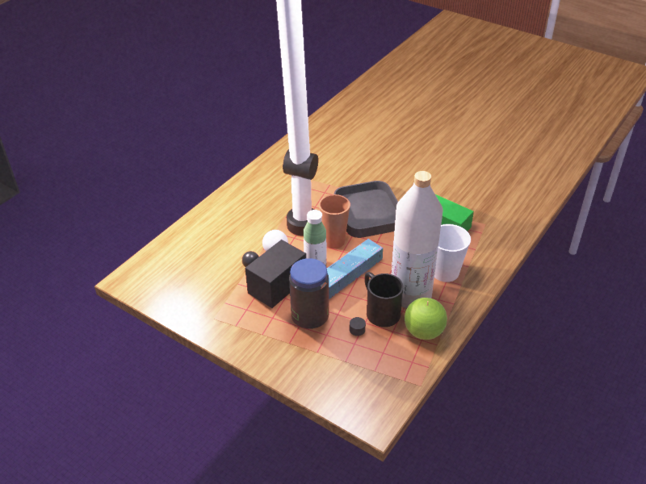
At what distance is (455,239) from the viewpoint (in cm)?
162.3

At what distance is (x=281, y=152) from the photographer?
1.981 meters

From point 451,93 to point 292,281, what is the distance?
98.1cm

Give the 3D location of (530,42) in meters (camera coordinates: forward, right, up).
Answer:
(2.410, 0.659, 0.634)

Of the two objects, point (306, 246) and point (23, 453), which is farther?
point (23, 453)

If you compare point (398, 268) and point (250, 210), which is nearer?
point (398, 268)

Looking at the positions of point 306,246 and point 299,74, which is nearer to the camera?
point 299,74

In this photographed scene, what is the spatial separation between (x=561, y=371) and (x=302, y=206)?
1252 mm

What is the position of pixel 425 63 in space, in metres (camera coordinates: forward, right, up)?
(2.316, 0.311, 0.545)

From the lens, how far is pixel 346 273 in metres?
1.596

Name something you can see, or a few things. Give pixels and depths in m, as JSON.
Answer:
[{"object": "jar", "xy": [309, 293], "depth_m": 1.453}, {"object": "box", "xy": [272, 273], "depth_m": 1.541}]

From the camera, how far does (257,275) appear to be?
1.537 m

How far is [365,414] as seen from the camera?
1380mm

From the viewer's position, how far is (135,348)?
8.435 feet

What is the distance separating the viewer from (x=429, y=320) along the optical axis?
1.457m

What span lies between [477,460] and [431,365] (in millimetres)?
921

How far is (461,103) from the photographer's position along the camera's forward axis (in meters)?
2.147

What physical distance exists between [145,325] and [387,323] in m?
1.355
